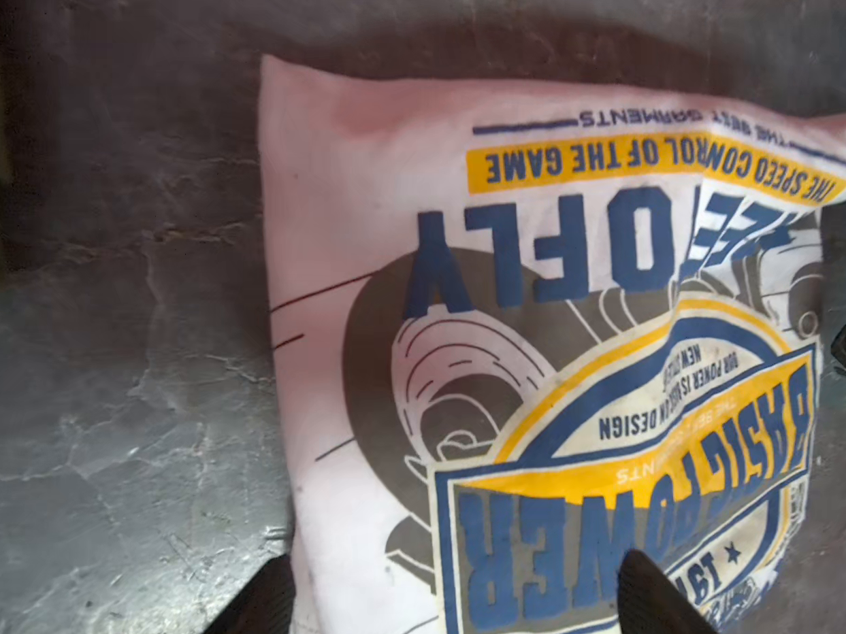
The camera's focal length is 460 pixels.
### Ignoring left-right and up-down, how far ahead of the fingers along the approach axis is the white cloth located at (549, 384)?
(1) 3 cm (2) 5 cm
(2)

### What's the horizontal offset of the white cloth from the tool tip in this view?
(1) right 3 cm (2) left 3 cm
(1)

